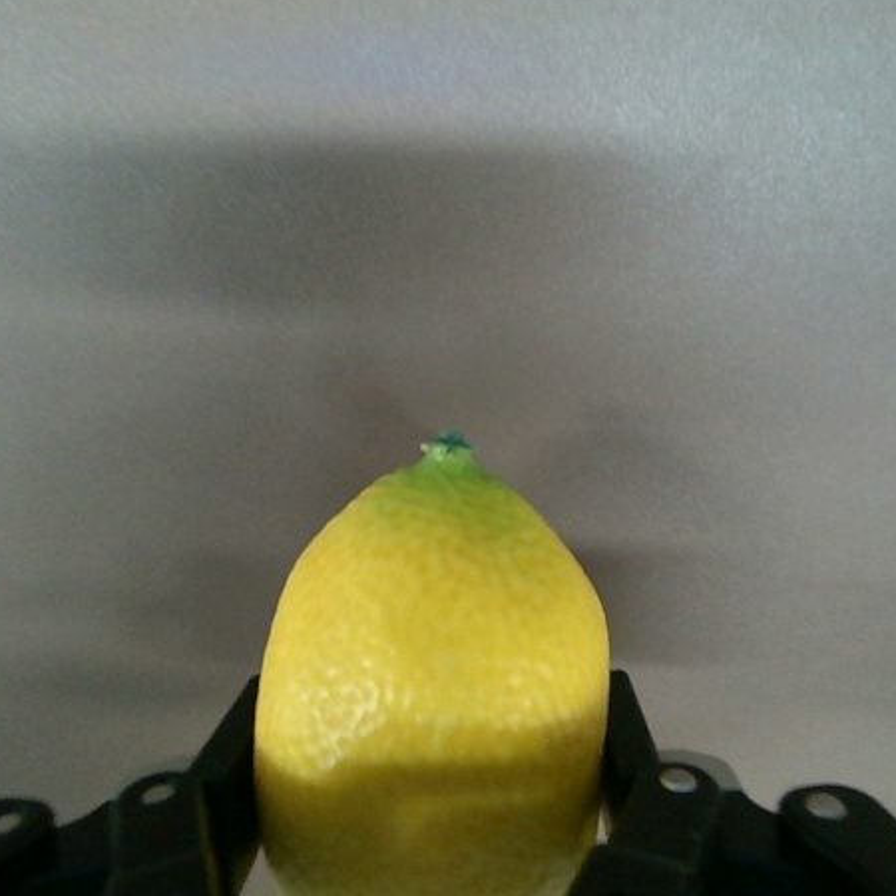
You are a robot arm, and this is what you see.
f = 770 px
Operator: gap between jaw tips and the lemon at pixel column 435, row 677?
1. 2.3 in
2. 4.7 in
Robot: 1
